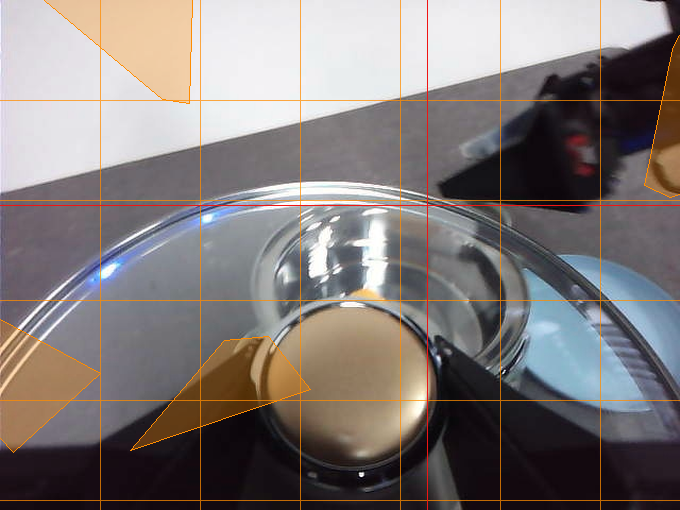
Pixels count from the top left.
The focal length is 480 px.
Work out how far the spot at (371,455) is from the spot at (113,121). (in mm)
about 777 mm

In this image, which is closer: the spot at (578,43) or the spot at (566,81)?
the spot at (566,81)

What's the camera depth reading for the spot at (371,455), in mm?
about 90 mm

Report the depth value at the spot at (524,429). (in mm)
about 83 mm

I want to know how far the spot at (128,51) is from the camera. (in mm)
about 683 mm

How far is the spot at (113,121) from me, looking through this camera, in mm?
about 735 mm

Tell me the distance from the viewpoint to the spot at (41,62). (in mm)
about 648 mm

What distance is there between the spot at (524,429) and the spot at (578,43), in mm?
about 1134 mm

